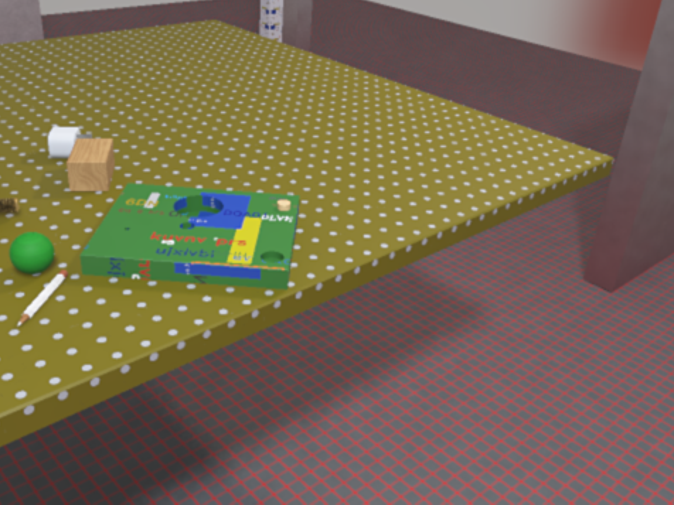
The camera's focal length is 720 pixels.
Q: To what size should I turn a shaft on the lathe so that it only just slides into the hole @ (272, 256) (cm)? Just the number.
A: 2
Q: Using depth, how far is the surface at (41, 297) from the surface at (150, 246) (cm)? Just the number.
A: 11
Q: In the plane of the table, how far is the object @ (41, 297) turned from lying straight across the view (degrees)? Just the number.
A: 83
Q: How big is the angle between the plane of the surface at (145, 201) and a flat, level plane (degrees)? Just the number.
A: 0
